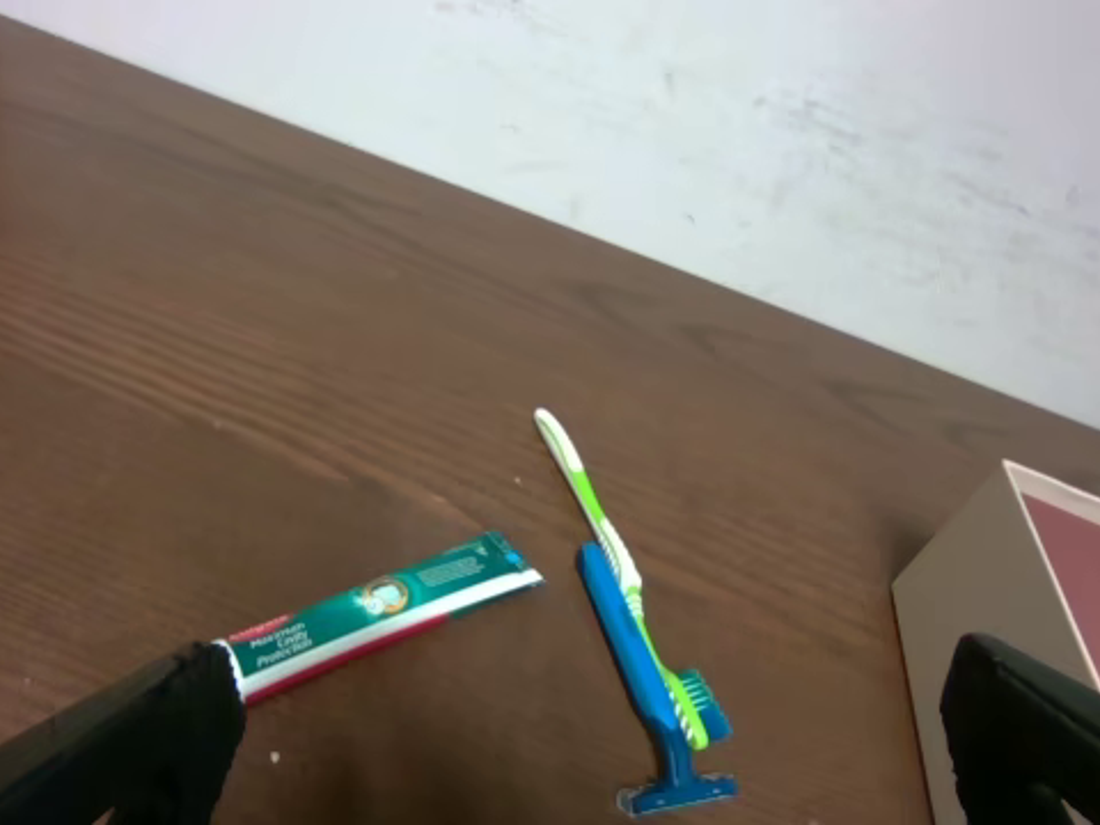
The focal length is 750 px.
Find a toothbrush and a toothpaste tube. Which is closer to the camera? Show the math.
Toothbrush: pixel (697, 711), depth ≈ 27.4 cm
Toothpaste tube: pixel (310, 640), depth ≈ 23.7 cm
Comparison: 23.7 < 27.4
Closer: toothpaste tube
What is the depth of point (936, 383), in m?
0.596
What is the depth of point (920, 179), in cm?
54.1
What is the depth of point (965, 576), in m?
0.318
